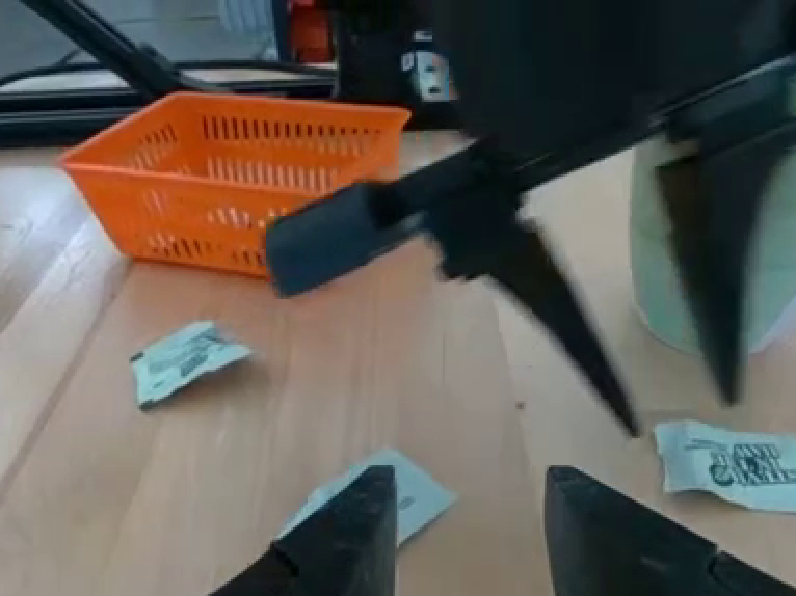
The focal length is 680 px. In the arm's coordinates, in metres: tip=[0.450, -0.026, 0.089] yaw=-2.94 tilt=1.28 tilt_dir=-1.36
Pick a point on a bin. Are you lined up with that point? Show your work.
Bin: at (244, 167)
Going straight down, the gripper lands: below the picture
Gap right in the picture ~ -0.113 m
Gap up in the picture ~ 0.337 m
Picture right, in the arm's axes = (cos(yaw), sin(yaw)) = (cos(-2.94), sin(-2.94)) = (-0.980, -0.200)
Picture up, in the arm's axes = (-sin(yaw), cos(yaw)) = (0.200, -0.980)
Move = gap right * picture right + gap up * picture up = -0.113 * (-0.980, -0.200) + 0.337 * (0.200, -0.980) = (0.178, -0.308) m
Goal = tip + move = (0.450, -0.026) + (0.178, -0.308) = (0.628, -0.334) m
Length of the move = sqrt(0.178**2 + (-0.308)**2) = 0.356 m
Lined up (within 0.02 m)? 0.356 >= 0.02, so no
